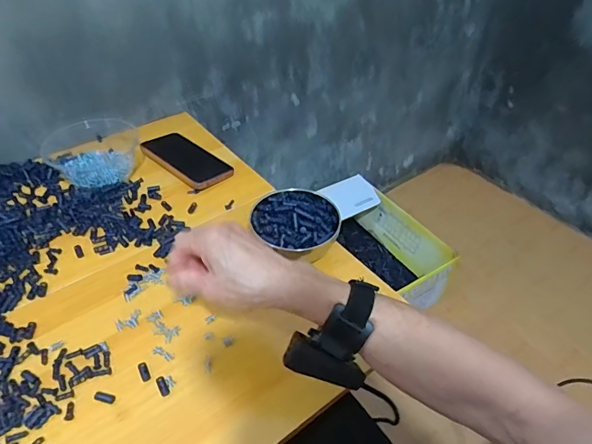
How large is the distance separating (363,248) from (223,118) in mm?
545

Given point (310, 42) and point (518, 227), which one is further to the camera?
point (518, 227)

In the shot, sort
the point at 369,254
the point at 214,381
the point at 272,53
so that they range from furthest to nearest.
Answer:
the point at 369,254 > the point at 272,53 > the point at 214,381

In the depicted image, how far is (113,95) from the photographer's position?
0.72 meters

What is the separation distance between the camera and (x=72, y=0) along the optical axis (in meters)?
0.63

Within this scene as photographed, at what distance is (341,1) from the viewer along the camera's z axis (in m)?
0.93

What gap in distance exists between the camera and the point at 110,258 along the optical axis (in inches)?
21.08

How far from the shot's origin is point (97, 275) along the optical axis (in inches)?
20.25

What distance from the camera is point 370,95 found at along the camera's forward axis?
1147mm

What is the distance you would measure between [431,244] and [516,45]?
690 mm

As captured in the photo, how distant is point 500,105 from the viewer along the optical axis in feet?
4.51

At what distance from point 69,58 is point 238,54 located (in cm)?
30.9

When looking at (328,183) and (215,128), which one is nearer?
(215,128)

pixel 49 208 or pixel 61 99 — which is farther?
pixel 61 99

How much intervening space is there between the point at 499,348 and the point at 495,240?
412 millimetres

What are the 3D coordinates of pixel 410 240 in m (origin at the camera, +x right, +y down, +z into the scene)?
(0.301, 0.048, 1.106)

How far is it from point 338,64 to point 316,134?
177mm

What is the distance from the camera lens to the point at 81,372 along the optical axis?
16.48 inches

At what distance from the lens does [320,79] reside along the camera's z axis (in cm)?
100.2

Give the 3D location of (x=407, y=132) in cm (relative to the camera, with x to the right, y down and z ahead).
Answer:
(36.6, -29.4, 138.3)

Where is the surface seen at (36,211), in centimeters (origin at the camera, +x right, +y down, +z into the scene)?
(-36.2, -1.4, 58.7)

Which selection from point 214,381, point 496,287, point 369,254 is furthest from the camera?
point 496,287

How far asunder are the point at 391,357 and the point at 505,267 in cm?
115.8
